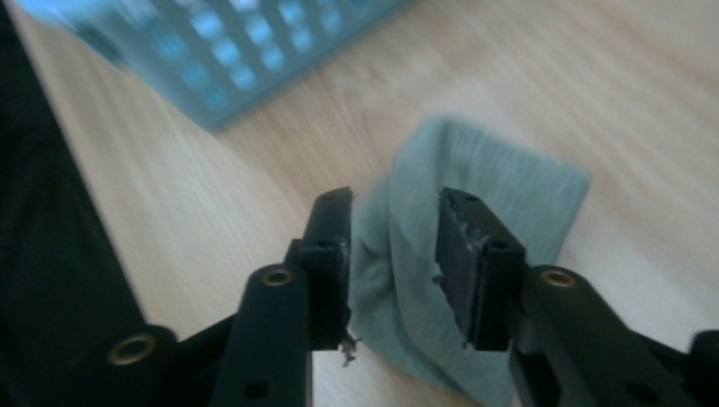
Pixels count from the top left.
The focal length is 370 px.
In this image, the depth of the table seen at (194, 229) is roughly 16.0 cm.
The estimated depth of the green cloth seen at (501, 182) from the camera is 14.2 cm.
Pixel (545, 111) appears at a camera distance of 15.7 cm.
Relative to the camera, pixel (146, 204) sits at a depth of 16.7 cm.
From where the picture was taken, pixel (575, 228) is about 13.4 cm away.
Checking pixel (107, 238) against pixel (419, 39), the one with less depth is pixel (419, 39).
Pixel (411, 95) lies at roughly 16.7 cm from the camera.
